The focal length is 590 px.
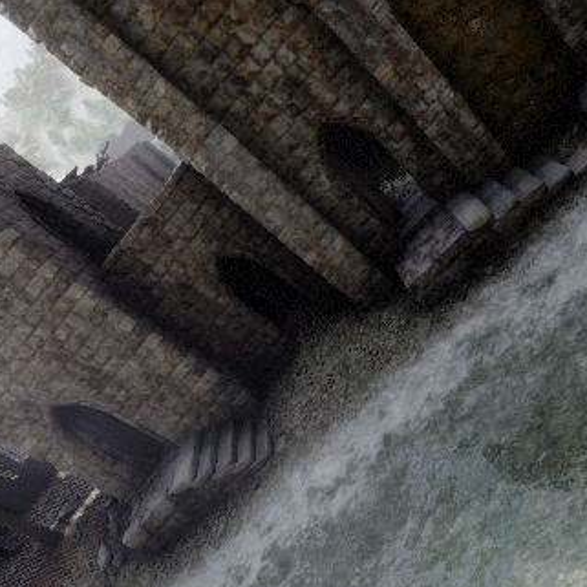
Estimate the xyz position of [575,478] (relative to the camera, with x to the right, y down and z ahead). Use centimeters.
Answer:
(518, 340, 976)

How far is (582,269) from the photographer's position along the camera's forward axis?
1314 centimetres

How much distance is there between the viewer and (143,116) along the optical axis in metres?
16.5

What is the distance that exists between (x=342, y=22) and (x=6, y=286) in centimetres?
1158

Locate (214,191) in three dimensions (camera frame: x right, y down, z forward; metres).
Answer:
(-2.14, -2.87, 18.48)

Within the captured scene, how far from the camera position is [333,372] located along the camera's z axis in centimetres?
1815

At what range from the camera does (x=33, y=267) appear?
59.1 ft

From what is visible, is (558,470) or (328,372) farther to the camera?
(328,372)

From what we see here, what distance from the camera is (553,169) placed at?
1551cm

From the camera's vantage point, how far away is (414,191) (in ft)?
67.1

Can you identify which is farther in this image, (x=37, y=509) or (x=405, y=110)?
(x=37, y=509)

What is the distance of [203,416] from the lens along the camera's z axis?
1993cm

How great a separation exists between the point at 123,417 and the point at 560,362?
1393 cm

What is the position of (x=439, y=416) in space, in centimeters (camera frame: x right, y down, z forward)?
(363, 305, 1385)

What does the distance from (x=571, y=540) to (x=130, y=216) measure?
2715 cm

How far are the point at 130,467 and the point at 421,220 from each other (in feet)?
42.3

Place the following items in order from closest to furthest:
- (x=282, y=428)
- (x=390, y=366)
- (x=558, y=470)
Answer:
(x=558, y=470) < (x=390, y=366) < (x=282, y=428)

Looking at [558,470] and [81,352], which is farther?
[81,352]

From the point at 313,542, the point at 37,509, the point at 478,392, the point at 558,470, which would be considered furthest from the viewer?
the point at 37,509

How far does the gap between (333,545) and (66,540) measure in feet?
49.5

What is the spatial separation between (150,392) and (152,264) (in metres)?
4.04

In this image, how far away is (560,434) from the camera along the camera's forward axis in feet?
35.0

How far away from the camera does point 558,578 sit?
8.71 m
